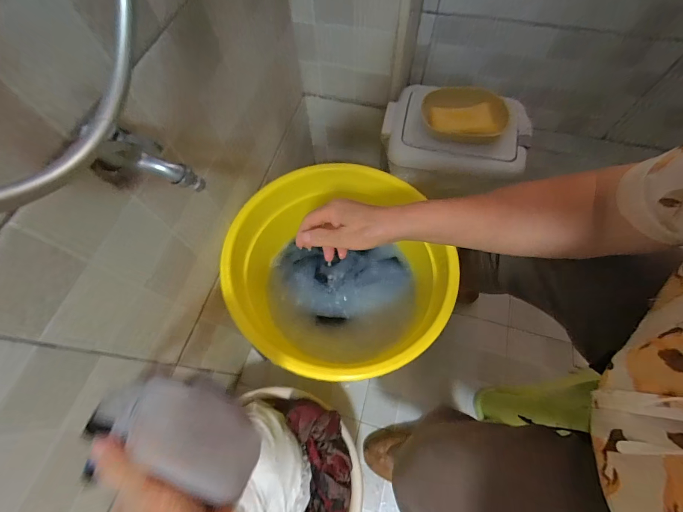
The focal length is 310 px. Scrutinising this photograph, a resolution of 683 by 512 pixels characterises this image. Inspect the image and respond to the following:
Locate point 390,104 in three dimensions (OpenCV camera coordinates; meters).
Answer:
(0.095, -0.290, 0.591)

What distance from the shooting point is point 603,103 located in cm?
87.2

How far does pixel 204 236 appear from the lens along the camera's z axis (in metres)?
0.457

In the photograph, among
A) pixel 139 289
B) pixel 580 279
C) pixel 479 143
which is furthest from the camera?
pixel 479 143

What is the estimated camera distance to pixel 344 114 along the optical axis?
716 millimetres

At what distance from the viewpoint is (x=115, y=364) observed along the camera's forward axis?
349mm

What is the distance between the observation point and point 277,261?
653 mm

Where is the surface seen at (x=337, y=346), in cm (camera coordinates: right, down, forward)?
(-0.8, 16.8, 57.4)

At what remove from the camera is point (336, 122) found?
0.745m

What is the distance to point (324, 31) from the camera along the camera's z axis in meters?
0.561

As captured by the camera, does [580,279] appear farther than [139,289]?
Yes

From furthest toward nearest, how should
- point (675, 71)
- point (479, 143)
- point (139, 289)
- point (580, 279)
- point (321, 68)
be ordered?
point (675, 71)
point (321, 68)
point (479, 143)
point (580, 279)
point (139, 289)

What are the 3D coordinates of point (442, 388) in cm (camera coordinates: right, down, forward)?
(23.2, 30.6, 71.1)

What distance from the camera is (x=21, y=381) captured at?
25.7cm

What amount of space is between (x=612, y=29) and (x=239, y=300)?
97.6cm

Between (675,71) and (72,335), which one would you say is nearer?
(72,335)

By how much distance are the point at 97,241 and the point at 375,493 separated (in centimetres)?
66.8

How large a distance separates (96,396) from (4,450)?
0.254ft

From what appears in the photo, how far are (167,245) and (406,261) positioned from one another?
0.429 metres

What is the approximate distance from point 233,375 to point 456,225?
1.901 feet

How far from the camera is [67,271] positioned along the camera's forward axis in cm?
26.9

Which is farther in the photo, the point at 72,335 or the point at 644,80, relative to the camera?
the point at 644,80

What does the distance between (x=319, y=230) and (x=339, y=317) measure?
0.275 meters
